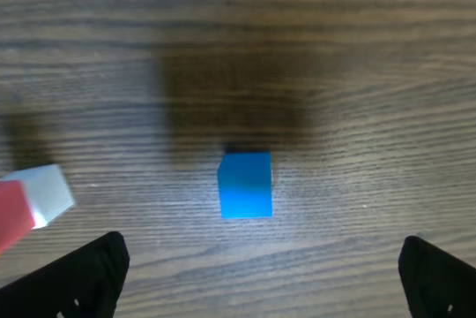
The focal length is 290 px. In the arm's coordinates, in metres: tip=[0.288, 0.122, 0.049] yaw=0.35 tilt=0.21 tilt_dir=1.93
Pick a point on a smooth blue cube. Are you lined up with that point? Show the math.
Smooth blue cube: at (244, 169)
Where the gripper would land: (264, 200)
Offset right in the picture ≈ -0.010 m
Offset up in the picture ≈ 0.014 m
Picture right, in the arm's axes = (cos(yaw), sin(yaw)) = (cos(0.35), sin(0.35)) = (0.939, 0.343)
Picture up, in the arm's axes = (-sin(yaw), cos(yaw)) = (-0.343, 0.939)
Move = offset right × picture right + offset up × picture up = -0.010 × (0.939, 0.343) + 0.014 × (-0.343, 0.939) = (-0.014, 0.010) m
Target = tip + move = (0.288, 0.122) + (-0.014, 0.010) = (0.274, 0.132) m
Distance to move = √((-0.014)² + 0.010²) = 0.017 m
Lined up (within 0.02 m)? 0.017 < 0.02, so yes
